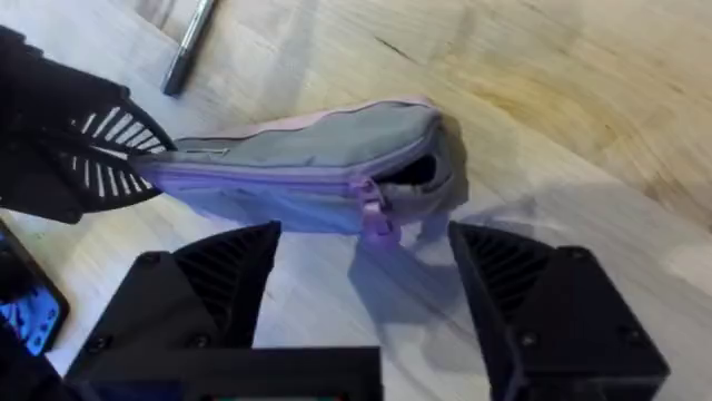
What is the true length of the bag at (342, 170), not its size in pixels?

16.1cm

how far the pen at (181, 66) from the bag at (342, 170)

23.8cm

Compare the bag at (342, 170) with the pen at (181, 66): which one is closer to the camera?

the bag

